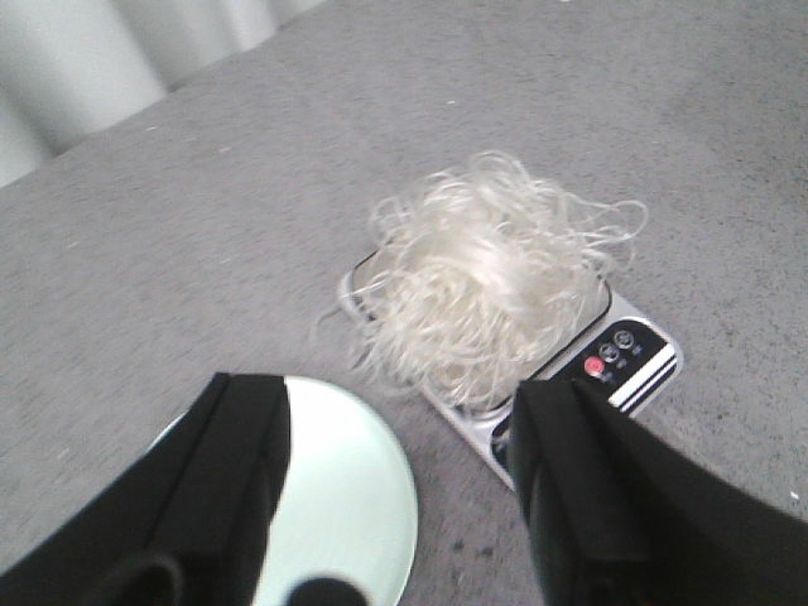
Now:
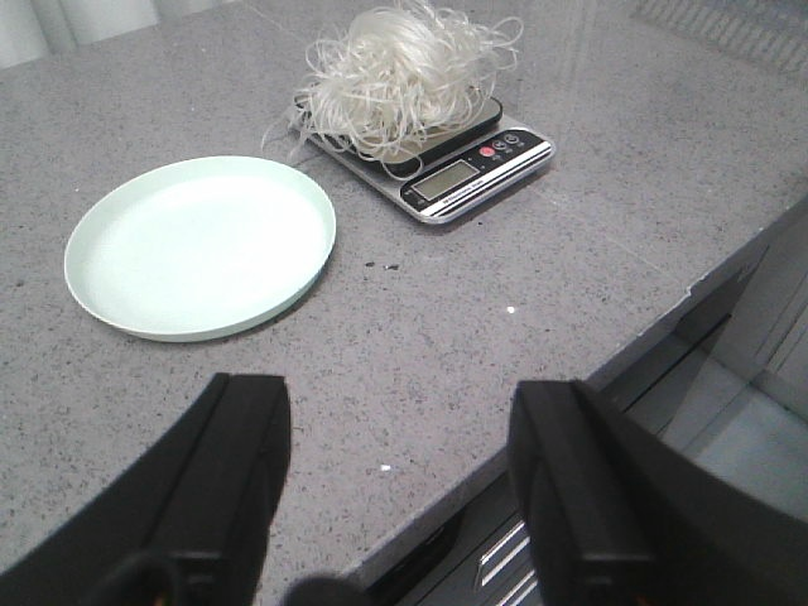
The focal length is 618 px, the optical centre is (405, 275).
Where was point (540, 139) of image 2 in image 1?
[662, 340]
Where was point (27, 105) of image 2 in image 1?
[30, 261]
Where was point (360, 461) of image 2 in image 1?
out of view
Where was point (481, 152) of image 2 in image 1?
[587, 367]
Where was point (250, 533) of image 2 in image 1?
on the gripper
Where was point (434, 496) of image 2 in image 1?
out of view
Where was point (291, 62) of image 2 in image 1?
[332, 168]
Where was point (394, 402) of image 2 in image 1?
out of view
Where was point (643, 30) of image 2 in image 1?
[776, 86]
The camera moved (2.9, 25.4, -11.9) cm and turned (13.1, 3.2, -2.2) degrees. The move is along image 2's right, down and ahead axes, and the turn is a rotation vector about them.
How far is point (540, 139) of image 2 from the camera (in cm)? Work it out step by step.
Same point in image 1: (662, 340)
Lens distortion: small
With the camera's turn undone = (662, 340) rotated by (-13.1, -3.2, 2.2) degrees = (629, 496)
Disparity in y = 496 - 139 = 357 px
Pixels from centre = 496 - 275 = 221 px
Depth = (focal length * move down - pixels from centre * move ahead) / disparity = (618 * 25.4 - 221 * (-11.9)) / 357 = (15697.2 - (-2629.9)) / 357 = 18327.1 / 357 = 51.3 cm
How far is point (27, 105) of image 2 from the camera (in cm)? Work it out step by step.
Same point in image 1: (30, 261)
Lens distortion: small
With the camera's turn undone = (30, 261) rotated by (-13.1, -3.2, 2.2) degrees = (-29, 390)
Disparity in y = 390 - 105 = 285 px
Pixels from centre = 390 - 275 = 115 px
Depth = (focal length * move down - pixels from centre * move ahead) / disparity = (618 * 25.4 - 115 * (-11.9)) / 285 = (15697.2 - (-1368.5)) / 285 = 17065.7 / 285 = 59.9 cm
